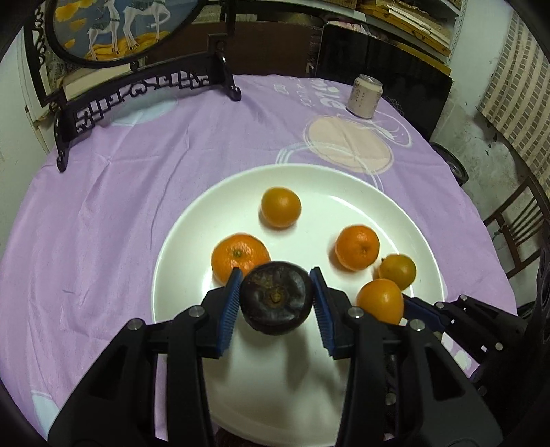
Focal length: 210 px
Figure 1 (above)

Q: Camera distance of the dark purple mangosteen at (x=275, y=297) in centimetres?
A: 10.1
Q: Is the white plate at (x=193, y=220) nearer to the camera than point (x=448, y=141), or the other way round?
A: white plate at (x=193, y=220)
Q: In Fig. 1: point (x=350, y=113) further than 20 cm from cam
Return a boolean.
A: true
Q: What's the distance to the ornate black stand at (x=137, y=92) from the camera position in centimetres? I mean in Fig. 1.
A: 29.4
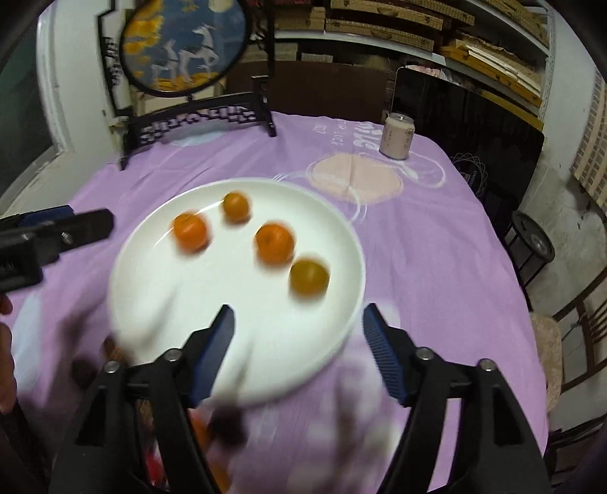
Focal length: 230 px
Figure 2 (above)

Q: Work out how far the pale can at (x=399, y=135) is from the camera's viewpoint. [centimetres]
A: 39.5
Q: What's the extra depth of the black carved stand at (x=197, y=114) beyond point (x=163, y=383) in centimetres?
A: 40.1
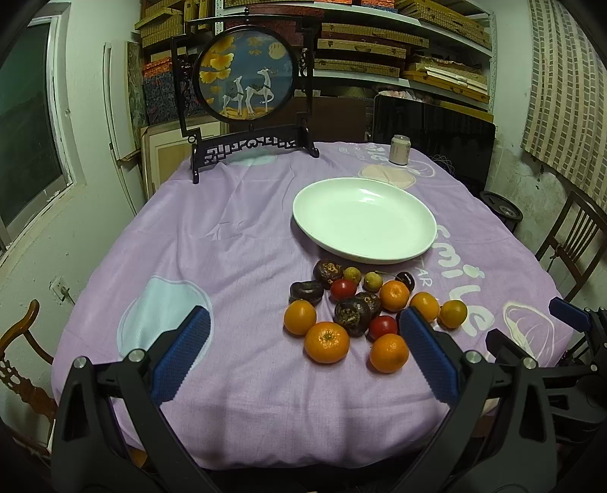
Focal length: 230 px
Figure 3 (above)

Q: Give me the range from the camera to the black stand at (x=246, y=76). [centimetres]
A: 51.5
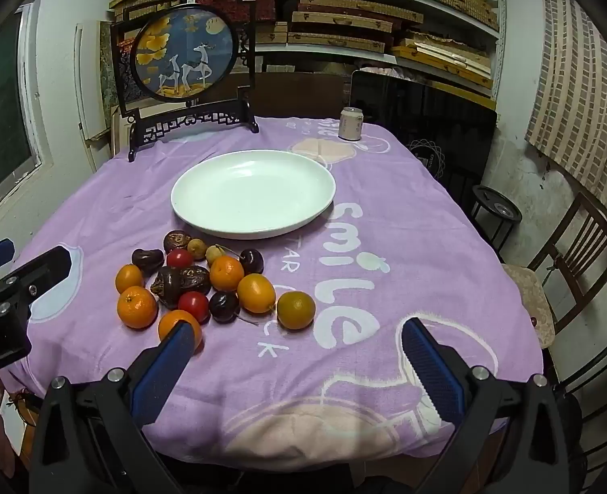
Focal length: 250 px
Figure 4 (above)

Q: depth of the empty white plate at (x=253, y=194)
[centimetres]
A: 39.1
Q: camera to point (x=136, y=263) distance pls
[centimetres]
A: 24.7
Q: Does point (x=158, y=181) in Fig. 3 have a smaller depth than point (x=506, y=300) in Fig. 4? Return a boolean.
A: false
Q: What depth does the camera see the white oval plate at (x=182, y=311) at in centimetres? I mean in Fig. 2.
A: 19.7
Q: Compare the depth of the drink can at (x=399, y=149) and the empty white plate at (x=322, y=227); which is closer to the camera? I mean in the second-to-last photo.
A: empty white plate
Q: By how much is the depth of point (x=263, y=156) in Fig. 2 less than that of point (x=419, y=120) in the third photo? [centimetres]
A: 75.0
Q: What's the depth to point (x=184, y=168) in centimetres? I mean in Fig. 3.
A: 65.8
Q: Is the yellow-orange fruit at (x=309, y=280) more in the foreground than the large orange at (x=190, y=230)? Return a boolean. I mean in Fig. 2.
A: true
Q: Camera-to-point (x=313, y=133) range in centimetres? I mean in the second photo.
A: 50.0
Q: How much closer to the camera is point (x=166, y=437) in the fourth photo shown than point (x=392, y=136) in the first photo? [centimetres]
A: 22.9
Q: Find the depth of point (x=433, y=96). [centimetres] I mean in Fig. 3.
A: 120.4
